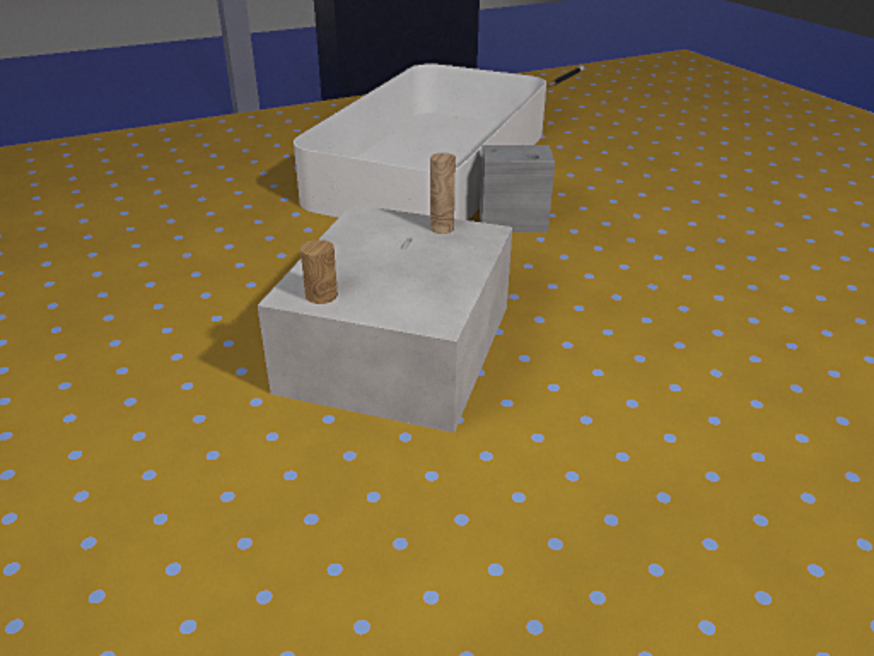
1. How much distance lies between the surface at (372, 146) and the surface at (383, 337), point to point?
roughly 52 centimeters
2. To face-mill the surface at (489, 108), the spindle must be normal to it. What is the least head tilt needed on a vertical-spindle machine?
roughly 90 degrees
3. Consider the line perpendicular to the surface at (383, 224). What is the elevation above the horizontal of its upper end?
roughly 90 degrees
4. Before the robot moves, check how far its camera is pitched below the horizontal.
roughly 34 degrees
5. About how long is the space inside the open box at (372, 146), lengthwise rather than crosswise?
roughly 34 centimeters
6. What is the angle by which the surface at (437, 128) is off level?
roughly 0 degrees
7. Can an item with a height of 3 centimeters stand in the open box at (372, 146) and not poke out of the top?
yes
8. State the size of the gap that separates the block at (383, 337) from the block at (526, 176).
roughly 13 centimeters
